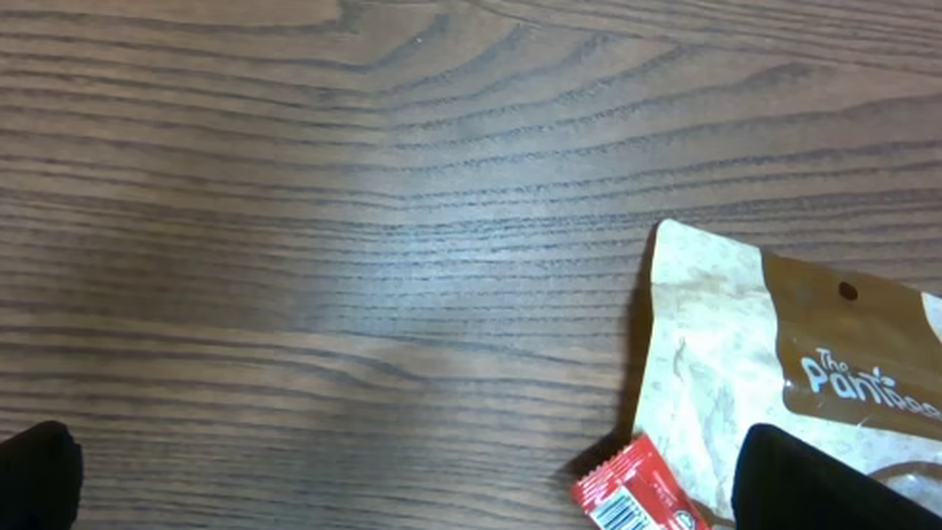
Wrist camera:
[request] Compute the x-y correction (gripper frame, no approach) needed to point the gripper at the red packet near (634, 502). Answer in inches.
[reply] right by 3 inches and down by 4 inches
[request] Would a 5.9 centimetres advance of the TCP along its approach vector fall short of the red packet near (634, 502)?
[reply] yes
